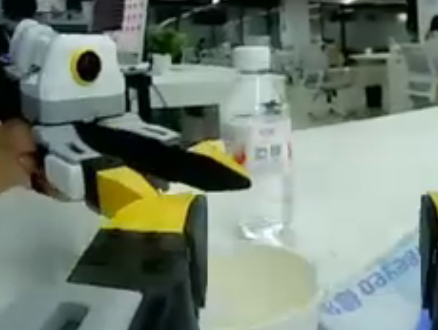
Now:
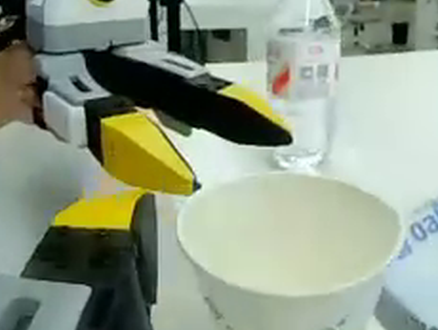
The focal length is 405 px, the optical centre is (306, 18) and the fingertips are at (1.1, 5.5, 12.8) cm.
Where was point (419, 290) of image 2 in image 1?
out of view
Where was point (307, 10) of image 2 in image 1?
[257, 95]
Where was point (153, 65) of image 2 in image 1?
[133, 132]
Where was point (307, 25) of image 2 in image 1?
[258, 110]
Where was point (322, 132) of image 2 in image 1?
[281, 205]
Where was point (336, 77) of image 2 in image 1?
[289, 155]
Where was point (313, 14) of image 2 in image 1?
[263, 98]
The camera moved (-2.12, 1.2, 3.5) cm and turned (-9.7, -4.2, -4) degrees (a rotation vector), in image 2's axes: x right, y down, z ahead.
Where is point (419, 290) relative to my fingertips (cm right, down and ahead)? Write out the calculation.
Match in image 1: out of view, so can't triangulate
Depth by eye ≈ 16.1 cm
Right of the camera ≈ 5.6 cm
Down from the camera ≈ 13.5 cm
From the fingertips = (right, down, depth) - fingertips = (5.6, 13.5, 16.1) - (1.1, 5.5, 12.8) = (4.5, 8.0, 3.3) cm
Between the fingers? no
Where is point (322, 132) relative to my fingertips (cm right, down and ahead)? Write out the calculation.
Match in image 1: (281, 205)
Lens distortion: too large to triangulate
Depth by eye ≈ 33.2 cm
Right of the camera ≈ 1.4 cm
Down from the camera ≈ 9.6 cm
From the fingertips = (right, down, depth) - fingertips = (1.4, 9.6, 33.2) - (1.1, 5.5, 12.8) = (0.3, 4.1, 20.4) cm
Between the fingers? no
